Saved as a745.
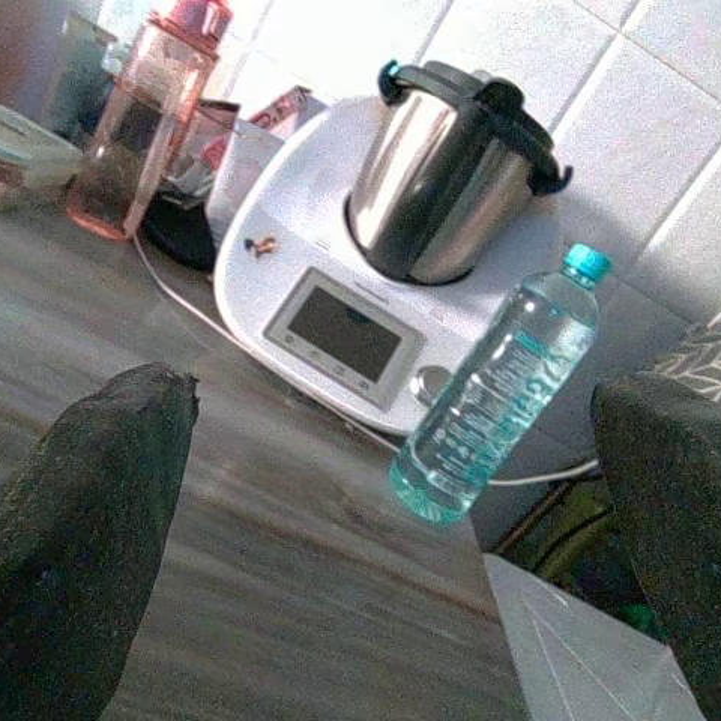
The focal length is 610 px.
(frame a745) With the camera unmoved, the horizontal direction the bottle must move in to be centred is left.
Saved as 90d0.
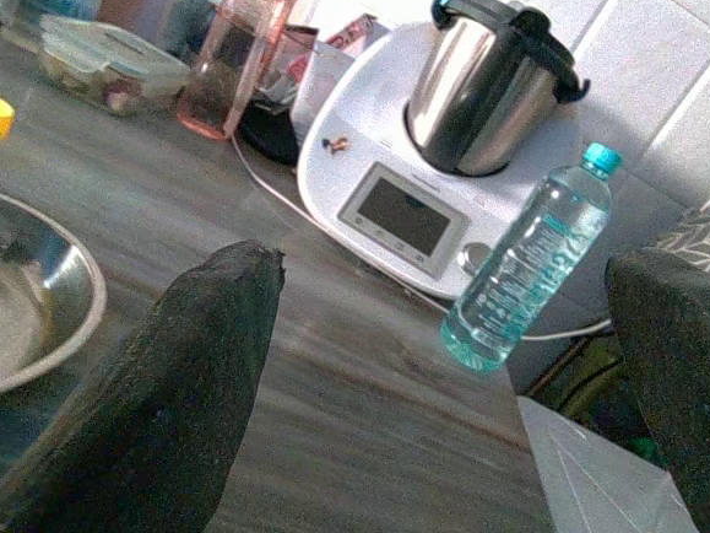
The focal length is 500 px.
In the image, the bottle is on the right.
